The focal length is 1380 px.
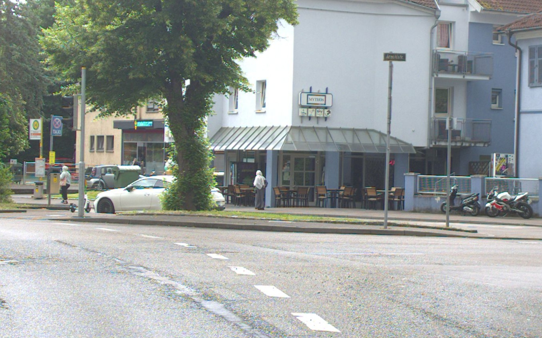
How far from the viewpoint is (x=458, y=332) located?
12.8m

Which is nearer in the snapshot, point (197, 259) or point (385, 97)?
point (197, 259)

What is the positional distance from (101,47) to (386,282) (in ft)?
71.7

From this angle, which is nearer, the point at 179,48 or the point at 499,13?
the point at 179,48

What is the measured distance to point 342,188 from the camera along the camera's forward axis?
57.3m

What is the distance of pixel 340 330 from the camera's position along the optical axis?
1243 cm

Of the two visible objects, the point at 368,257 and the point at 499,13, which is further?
the point at 499,13

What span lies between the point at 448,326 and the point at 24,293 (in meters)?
4.97

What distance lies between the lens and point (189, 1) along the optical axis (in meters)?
37.7

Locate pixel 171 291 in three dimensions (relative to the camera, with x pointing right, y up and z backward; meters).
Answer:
(-1.14, -1.40, -15.80)

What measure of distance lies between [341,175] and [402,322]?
144 ft

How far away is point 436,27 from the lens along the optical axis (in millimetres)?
58291

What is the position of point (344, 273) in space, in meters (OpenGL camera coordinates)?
(1.04, -1.46, -19.39)

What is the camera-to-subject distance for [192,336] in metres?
11.6

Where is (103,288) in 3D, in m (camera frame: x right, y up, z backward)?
(-1.96, -1.39, -16.11)

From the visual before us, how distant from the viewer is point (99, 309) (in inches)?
541

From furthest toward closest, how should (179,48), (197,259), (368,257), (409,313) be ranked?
1. (179,48)
2. (368,257)
3. (197,259)
4. (409,313)

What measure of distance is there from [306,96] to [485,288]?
39.1 meters

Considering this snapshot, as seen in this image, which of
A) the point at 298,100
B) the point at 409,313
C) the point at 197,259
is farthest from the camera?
the point at 298,100

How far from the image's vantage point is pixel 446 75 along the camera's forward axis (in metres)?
58.3

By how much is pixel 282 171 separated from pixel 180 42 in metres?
21.6

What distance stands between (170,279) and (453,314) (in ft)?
14.5

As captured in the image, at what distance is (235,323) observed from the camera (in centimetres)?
1274
